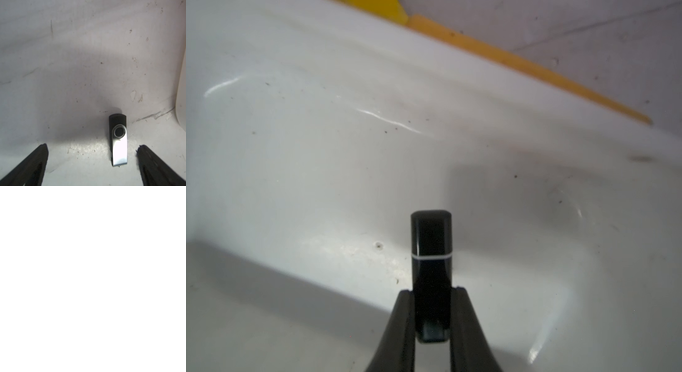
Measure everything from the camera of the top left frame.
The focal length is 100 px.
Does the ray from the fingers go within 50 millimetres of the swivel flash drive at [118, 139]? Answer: Yes
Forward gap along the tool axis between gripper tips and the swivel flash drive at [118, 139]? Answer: Roughly 17 millimetres.
